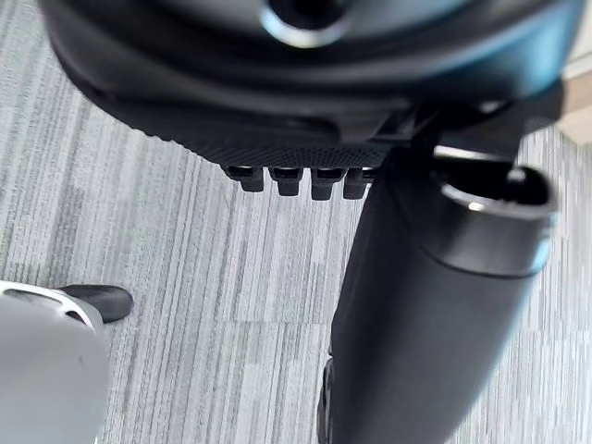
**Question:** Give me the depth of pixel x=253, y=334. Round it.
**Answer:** 25 in.

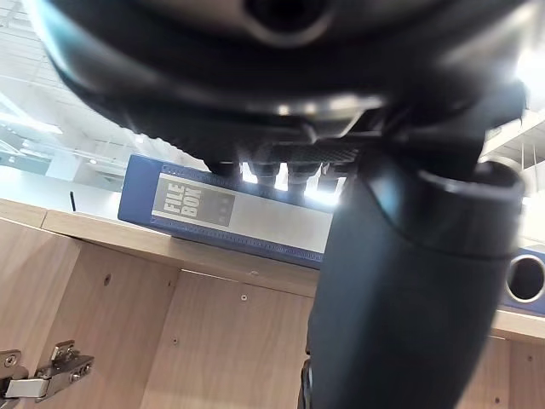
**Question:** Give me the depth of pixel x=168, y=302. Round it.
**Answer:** 17 in.

